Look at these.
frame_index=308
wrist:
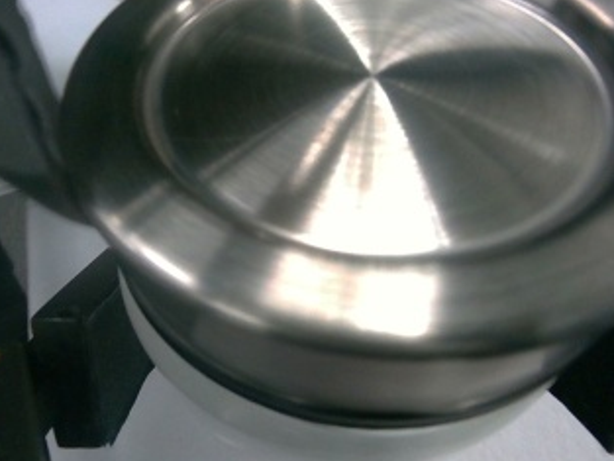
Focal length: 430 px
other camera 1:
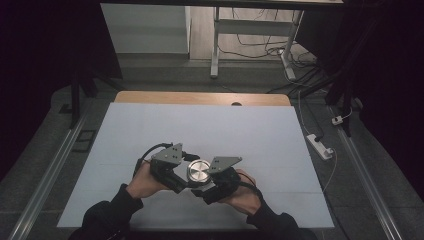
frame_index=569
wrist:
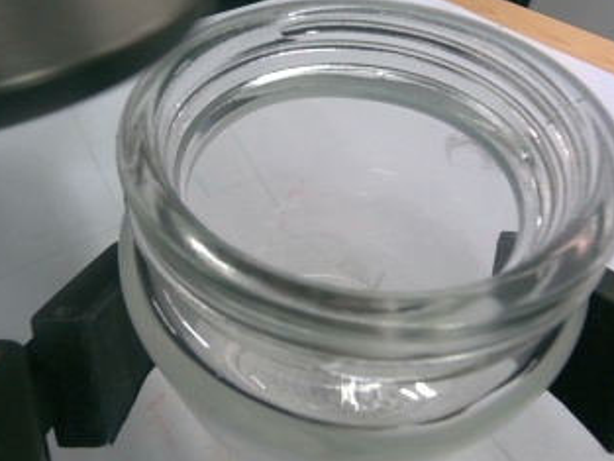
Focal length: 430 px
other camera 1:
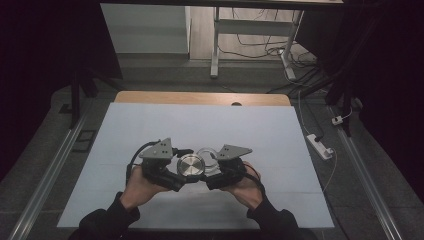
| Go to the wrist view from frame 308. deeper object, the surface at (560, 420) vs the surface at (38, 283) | the surface at (38, 283) |
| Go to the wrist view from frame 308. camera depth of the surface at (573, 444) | 6.3 inches |
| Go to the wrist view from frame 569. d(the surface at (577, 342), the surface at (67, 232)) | 10.3 inches |
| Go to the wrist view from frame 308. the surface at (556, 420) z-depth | 6.5 inches |
